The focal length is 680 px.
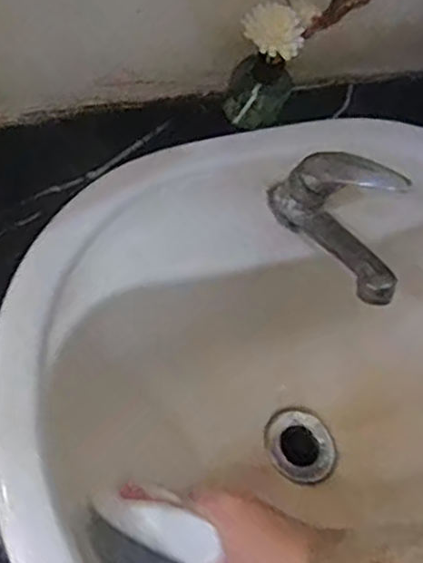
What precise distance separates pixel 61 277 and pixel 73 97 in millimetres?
169

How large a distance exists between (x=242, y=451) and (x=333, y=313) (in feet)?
0.485

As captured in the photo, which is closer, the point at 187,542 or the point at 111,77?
the point at 187,542

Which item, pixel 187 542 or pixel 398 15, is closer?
pixel 187 542

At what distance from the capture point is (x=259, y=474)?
622mm

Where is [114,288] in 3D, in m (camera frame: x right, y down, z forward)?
(-0.070, 0.004, 0.490)

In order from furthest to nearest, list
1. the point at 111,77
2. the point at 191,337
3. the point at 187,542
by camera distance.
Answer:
the point at 191,337 → the point at 111,77 → the point at 187,542

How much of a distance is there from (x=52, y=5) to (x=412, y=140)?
33.5 centimetres

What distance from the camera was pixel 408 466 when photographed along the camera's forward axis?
2.088ft

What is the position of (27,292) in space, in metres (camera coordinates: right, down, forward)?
(-0.125, 0.006, 0.455)

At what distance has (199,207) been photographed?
53.8cm

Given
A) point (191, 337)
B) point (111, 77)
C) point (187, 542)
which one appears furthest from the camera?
point (191, 337)

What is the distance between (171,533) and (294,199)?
0.817 feet

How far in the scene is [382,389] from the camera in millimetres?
648

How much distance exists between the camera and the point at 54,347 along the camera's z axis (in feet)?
1.475

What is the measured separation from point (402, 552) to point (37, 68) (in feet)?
1.326

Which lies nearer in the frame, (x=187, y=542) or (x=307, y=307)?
(x=187, y=542)

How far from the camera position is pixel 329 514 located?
0.623 meters

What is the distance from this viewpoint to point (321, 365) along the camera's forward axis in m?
0.653

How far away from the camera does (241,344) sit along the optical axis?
644 mm

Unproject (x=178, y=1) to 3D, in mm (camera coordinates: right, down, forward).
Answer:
(-24, -210, 487)

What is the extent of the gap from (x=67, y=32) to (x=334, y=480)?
17.21 inches

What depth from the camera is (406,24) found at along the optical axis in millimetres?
590
